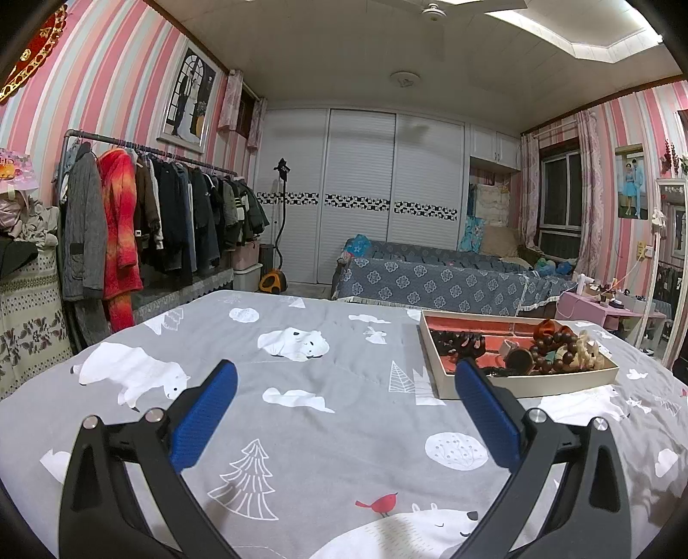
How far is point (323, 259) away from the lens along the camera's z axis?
363.1 cm

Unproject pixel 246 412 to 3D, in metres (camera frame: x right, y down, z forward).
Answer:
(-0.099, 0.131, 0.231)

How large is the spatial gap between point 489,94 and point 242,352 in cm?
351.5

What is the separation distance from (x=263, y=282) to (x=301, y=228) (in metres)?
0.93

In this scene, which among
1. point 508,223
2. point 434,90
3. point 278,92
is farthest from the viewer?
point 508,223

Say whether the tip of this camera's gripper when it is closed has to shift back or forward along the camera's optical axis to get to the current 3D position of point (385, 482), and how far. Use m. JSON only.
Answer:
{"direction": "forward", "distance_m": 0.031}

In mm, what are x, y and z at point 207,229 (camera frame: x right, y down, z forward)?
(-972, -374, 1681)

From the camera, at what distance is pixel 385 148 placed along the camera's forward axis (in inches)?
129.11

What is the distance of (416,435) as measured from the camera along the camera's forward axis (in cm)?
21.9

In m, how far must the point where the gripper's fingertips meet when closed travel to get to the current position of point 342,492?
0.12

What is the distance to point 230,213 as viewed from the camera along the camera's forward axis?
6.672 feet

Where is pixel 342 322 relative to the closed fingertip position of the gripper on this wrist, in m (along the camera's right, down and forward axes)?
(-0.003, 0.041, 0.363)

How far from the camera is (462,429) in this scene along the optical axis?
222 mm

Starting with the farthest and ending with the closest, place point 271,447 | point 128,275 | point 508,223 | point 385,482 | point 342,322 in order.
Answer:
point 508,223 → point 128,275 → point 342,322 → point 271,447 → point 385,482

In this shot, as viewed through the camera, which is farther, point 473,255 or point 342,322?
point 473,255

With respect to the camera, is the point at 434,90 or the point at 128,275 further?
the point at 434,90

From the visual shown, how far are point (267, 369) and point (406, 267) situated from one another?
1372 mm

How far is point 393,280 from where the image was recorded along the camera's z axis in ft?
5.25

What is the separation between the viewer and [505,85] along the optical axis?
74.00 inches

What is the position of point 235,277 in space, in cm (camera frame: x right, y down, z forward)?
(-117.3, -5.2, 269.4)

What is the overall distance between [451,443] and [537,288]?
1873mm

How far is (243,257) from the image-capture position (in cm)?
277.4

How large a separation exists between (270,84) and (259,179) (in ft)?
4.59

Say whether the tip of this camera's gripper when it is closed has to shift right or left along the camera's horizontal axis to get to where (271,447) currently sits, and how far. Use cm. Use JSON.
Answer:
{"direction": "left", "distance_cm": 6.2}

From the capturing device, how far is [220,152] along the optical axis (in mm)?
2549

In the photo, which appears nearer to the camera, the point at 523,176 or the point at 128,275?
the point at 128,275

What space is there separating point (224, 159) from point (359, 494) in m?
3.33
